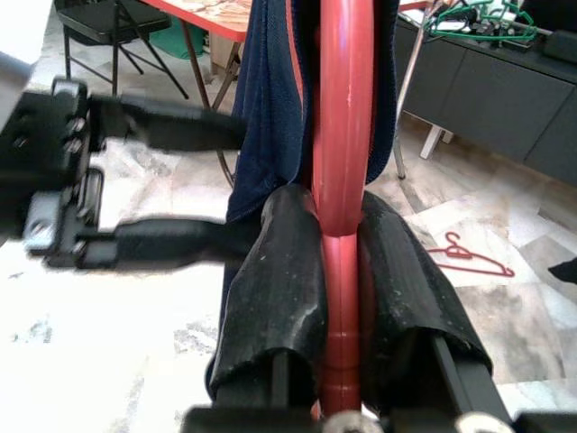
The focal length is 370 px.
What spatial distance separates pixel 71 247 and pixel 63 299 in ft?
3.435

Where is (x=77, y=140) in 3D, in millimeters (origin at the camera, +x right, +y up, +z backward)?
(-84, 30, -144)

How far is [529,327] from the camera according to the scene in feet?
3.619

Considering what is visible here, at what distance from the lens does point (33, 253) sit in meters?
0.128

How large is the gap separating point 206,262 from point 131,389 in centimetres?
87.4

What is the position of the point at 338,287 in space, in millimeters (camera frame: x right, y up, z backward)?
(9, -13, -68)

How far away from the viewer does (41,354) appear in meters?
0.893

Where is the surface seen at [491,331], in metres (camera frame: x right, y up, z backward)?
(0.596, -0.342, -1.077)

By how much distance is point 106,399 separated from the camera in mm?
837

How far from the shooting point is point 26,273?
1.050 meters

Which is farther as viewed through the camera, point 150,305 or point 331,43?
point 150,305

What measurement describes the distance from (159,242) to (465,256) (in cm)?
134.8

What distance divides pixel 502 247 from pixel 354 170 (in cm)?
151.3

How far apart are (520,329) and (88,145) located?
1.270 meters

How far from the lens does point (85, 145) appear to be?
155mm

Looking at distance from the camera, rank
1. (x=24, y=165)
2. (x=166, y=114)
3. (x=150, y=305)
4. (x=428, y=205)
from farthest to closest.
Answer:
(x=428, y=205) → (x=150, y=305) → (x=166, y=114) → (x=24, y=165)

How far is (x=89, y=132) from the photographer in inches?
6.51

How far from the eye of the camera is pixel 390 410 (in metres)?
0.065

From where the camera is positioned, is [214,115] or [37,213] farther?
[214,115]

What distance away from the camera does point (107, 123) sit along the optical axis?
17.3 centimetres

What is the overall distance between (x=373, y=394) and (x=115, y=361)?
39.34 inches

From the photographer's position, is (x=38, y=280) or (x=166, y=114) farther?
(x=38, y=280)

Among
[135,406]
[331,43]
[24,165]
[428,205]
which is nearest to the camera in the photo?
[331,43]
